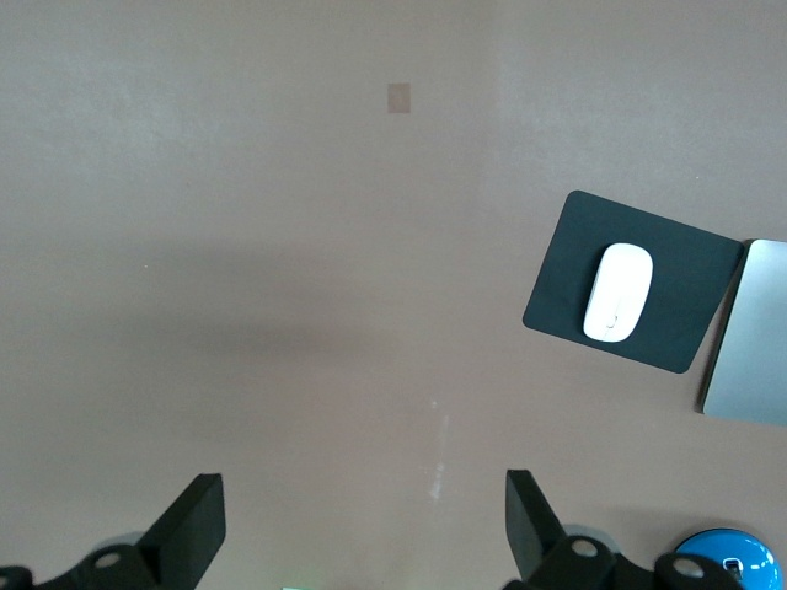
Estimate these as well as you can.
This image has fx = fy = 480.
Q1. Can the hand, opened 5 in, get around the mouse?
A1. yes

Q2. i need the depth for the mouse
A2. 20.2 in

Q3. Let me know the length of the mouse.
A3. 4.4 in

